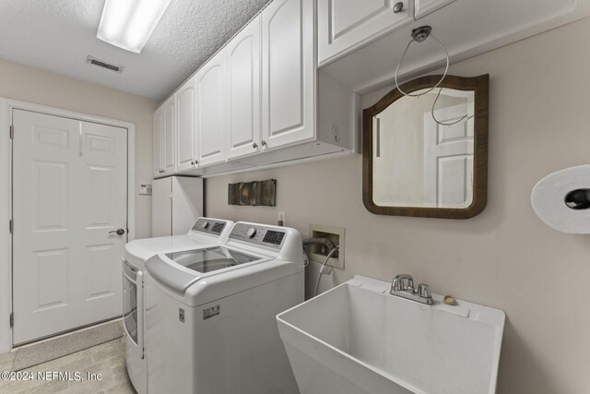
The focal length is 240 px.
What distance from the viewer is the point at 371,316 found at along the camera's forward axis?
1145 mm

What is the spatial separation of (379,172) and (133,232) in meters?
2.75

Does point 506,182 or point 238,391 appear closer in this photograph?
point 506,182

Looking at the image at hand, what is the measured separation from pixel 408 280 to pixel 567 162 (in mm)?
688

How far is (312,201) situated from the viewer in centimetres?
157

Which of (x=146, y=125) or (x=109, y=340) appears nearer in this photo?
(x=109, y=340)

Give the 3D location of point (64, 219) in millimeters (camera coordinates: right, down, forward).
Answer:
(-2214, 213, 2309)

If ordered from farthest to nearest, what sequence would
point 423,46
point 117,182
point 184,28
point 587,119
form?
point 117,182, point 184,28, point 423,46, point 587,119

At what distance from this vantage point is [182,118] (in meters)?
2.17

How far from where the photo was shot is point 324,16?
1.05 meters

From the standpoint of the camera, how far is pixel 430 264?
1084 millimetres

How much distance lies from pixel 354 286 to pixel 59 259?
2.77m

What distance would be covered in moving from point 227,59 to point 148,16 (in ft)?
1.65

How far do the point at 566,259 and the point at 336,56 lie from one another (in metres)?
1.10

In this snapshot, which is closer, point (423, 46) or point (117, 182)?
point (423, 46)

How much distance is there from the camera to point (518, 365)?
0.87m

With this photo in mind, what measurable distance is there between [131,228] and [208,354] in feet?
7.46

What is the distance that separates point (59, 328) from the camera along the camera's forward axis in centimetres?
226

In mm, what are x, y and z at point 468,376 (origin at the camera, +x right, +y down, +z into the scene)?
(631, 653, 871)

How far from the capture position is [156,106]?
2.89 meters

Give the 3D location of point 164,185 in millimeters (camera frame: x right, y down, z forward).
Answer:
(-1369, -126, 2518)

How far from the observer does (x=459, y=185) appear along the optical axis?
997 millimetres

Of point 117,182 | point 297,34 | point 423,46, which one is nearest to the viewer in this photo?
point 423,46
